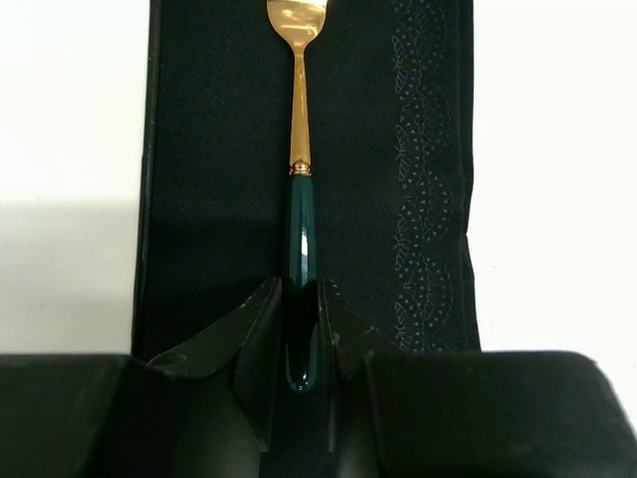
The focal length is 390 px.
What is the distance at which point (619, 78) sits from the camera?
23.2 centimetres

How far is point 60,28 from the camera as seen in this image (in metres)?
0.12

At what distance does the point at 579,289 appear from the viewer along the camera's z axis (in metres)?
0.23

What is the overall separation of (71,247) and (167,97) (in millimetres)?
60

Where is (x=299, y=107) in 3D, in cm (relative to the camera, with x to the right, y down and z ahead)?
(-0.8, -5.2, 14.8)

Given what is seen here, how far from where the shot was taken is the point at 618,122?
23.4cm

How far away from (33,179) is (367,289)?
0.12m

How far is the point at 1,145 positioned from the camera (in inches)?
4.45

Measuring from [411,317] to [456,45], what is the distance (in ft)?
0.41

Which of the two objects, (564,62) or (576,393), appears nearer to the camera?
(576,393)

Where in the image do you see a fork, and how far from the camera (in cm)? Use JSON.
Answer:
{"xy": [300, 199], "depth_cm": 14.5}

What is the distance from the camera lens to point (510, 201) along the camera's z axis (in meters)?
0.21

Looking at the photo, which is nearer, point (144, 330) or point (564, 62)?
point (144, 330)

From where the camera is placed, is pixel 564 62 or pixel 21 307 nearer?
pixel 21 307

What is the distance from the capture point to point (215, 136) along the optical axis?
142 millimetres

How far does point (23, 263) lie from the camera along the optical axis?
0.377 feet

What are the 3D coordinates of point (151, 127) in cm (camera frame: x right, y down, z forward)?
(-5.8, -4.0, 13.3)

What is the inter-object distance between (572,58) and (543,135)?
49mm
